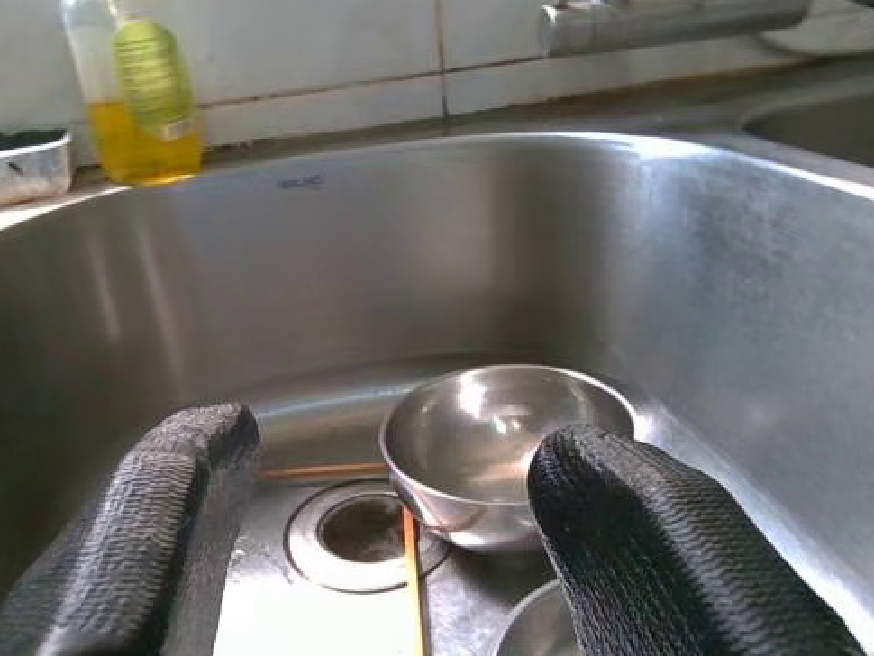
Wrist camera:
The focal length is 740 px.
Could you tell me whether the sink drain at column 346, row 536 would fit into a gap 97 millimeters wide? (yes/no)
yes

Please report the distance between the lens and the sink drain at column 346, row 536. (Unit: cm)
48.0 centimeters

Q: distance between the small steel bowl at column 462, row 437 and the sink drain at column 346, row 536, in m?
0.099 meters

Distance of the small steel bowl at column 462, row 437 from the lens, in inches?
18.8 inches

